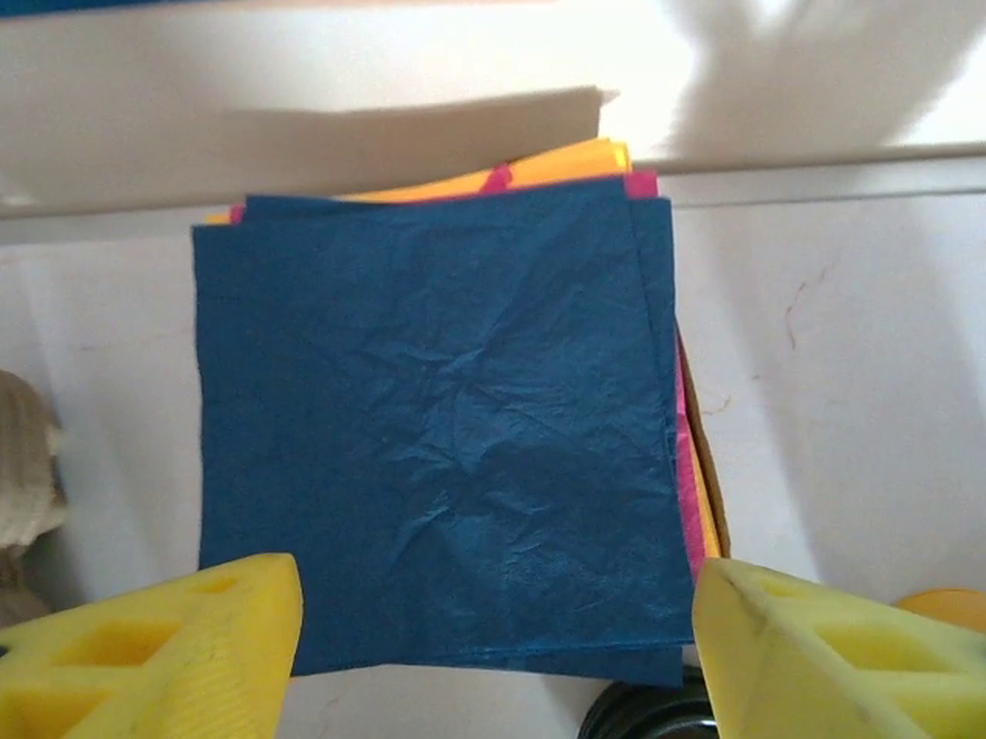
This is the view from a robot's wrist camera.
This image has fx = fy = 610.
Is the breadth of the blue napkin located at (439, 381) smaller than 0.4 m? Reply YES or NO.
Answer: YES
